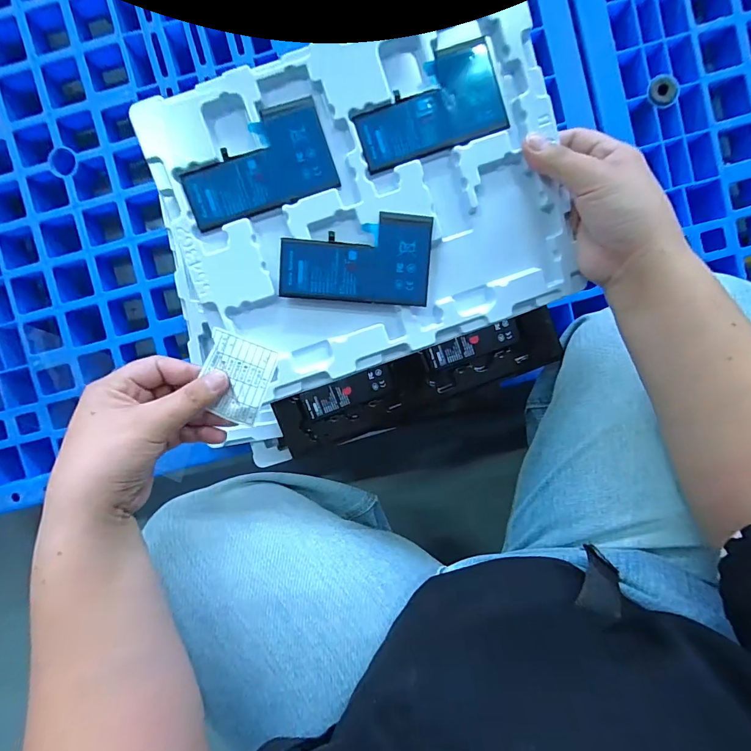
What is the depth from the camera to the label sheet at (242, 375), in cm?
28.8
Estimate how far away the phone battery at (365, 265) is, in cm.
28.4
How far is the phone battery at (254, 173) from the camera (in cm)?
28.0
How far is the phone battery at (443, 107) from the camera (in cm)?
28.2
